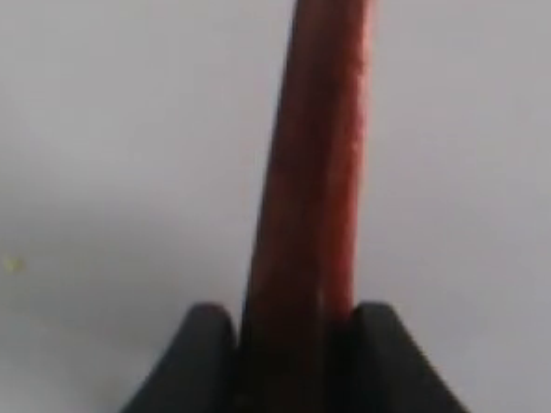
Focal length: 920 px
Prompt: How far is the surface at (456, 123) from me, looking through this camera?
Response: Approximately 129 mm.

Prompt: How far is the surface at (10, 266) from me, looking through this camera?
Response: Approximately 133 mm.

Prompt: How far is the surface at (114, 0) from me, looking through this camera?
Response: Approximately 125 mm.

